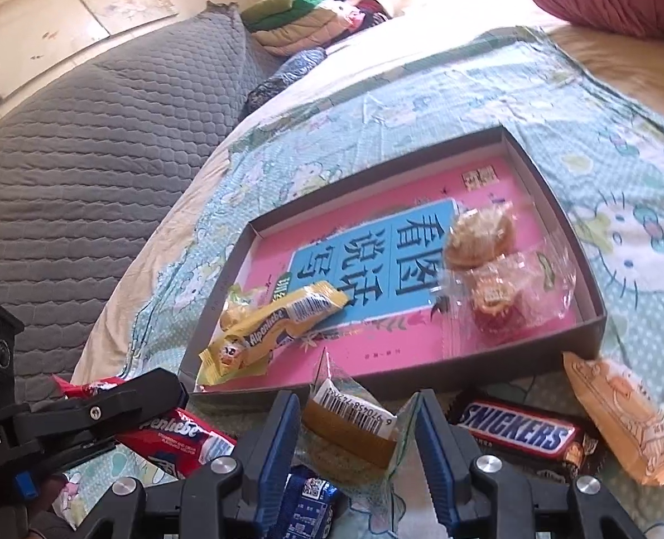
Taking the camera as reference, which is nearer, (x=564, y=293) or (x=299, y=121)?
(x=564, y=293)

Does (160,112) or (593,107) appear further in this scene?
(160,112)

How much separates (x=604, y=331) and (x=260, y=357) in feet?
0.718

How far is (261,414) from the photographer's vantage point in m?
0.232

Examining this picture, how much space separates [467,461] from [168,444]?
11.7 centimetres

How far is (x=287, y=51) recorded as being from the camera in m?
1.597

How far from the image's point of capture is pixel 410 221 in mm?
290

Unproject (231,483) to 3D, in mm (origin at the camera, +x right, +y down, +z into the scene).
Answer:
(-26, 51, 69)

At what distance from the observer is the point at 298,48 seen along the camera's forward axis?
1582 mm

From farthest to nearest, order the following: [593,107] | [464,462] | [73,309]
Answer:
[73,309] > [593,107] > [464,462]

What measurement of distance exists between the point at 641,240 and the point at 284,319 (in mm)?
265

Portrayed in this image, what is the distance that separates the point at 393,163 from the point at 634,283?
24.3cm

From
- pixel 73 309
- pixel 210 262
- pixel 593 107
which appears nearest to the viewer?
pixel 593 107

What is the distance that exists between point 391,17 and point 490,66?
182.4 cm

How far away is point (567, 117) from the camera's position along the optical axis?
0.286 m

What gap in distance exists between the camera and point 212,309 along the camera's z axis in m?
0.325

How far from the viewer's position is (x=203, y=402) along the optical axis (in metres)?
0.242

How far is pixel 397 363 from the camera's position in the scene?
0.651 ft

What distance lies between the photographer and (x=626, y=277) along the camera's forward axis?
0.152 metres

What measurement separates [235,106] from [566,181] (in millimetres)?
1258

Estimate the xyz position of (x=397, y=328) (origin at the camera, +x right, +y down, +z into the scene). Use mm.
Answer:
(43, 38, 218)

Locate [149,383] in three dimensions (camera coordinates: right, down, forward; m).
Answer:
(-0.078, 0.045, 0.124)
